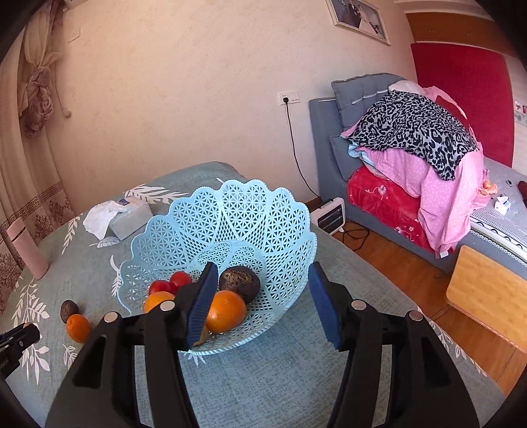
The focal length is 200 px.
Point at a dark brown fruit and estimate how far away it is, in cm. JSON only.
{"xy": [240, 280], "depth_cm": 18.4}
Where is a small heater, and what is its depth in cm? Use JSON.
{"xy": [330, 217], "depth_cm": 127.3}
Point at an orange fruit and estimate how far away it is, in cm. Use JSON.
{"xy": [227, 311], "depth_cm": 14.7}
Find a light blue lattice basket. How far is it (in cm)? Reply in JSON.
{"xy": [257, 227], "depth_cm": 25.5}
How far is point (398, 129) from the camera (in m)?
0.915
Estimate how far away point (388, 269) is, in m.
0.981
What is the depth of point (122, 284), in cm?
17.2
